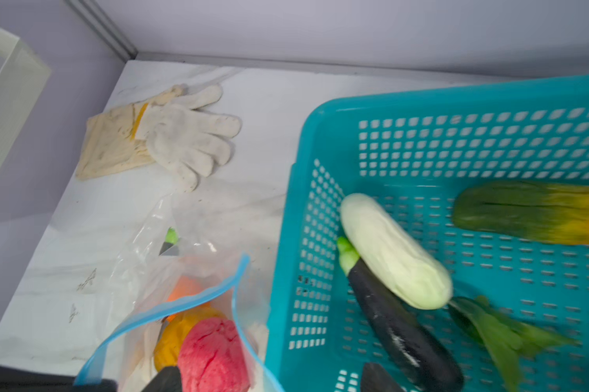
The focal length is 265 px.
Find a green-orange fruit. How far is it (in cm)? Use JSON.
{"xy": [552, 212], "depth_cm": 21.7}
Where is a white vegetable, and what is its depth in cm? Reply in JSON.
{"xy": [395, 249], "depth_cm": 24.4}
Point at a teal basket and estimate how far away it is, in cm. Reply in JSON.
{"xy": [312, 227], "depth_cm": 25.3}
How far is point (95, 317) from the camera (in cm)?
42.0
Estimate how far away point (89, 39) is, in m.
0.538
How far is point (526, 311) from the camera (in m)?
0.240
